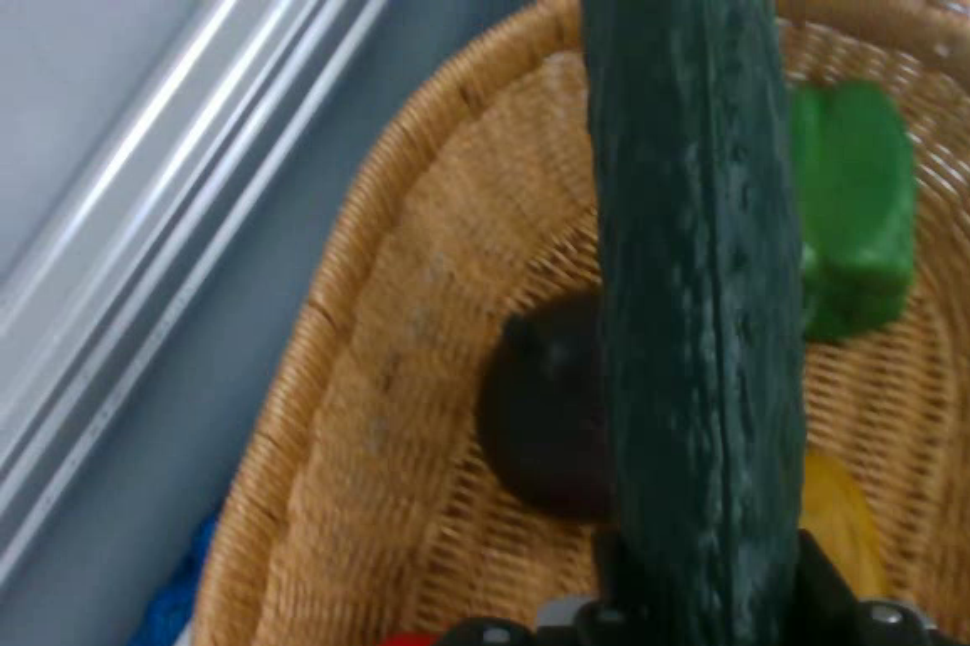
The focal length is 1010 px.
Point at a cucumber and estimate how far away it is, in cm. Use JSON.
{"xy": [702, 334], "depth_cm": 13.9}
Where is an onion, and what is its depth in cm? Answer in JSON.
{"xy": [546, 427], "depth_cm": 31.7}
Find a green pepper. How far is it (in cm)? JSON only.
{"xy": [861, 200], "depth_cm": 32.7}
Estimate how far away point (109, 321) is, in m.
0.51
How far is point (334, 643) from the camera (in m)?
0.35
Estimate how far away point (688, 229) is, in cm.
13.8
